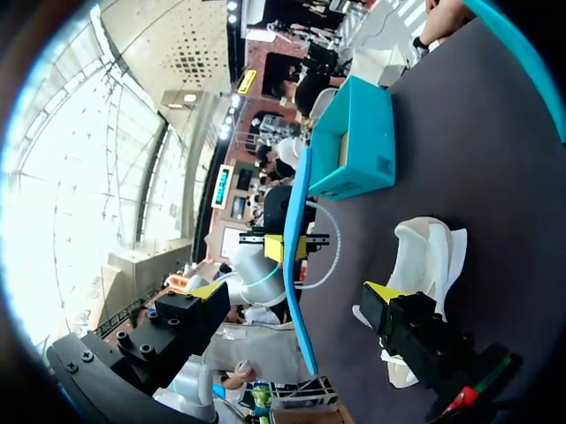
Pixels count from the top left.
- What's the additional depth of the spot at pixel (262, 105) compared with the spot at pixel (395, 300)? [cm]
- approximately 592 cm
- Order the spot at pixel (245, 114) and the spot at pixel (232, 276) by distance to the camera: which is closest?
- the spot at pixel (232, 276)
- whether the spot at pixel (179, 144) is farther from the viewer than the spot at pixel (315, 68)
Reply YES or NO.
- YES
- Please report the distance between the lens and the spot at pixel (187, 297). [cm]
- approximately 7 cm
